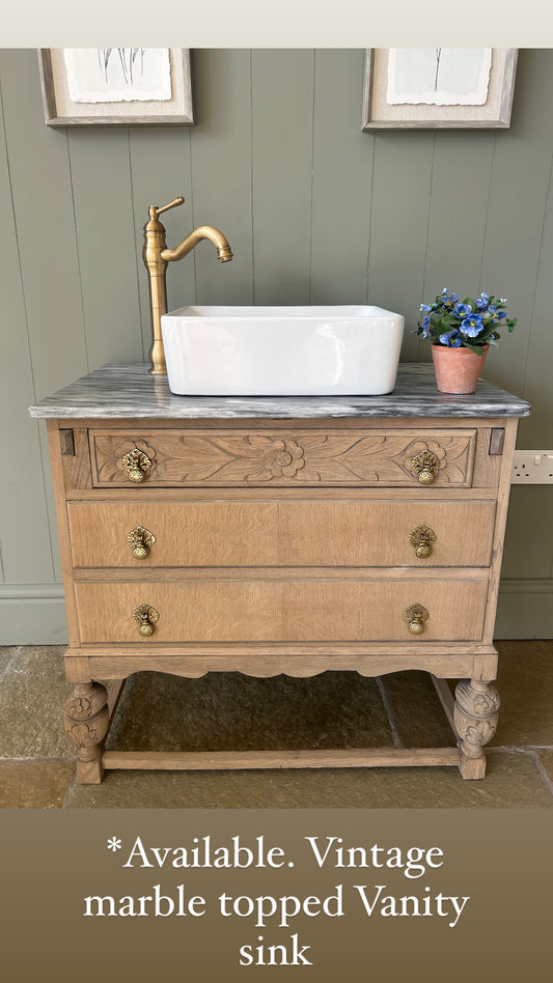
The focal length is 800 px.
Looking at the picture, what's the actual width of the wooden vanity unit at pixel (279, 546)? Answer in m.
0.85
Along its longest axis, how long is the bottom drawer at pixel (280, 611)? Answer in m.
0.80
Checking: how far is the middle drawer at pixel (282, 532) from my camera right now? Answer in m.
1.54
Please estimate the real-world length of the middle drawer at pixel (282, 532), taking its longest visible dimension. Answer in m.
0.81
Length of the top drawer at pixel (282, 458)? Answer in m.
0.71
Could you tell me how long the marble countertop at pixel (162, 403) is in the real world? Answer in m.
0.91
